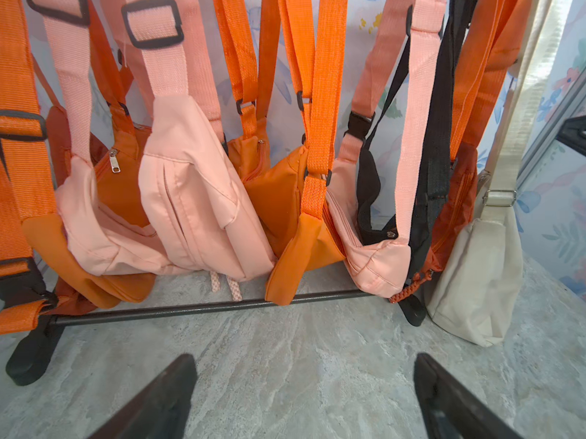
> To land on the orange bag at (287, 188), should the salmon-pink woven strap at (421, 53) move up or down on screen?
down
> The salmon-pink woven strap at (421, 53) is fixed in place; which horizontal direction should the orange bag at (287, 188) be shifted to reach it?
right
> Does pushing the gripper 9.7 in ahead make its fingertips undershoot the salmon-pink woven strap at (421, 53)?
No
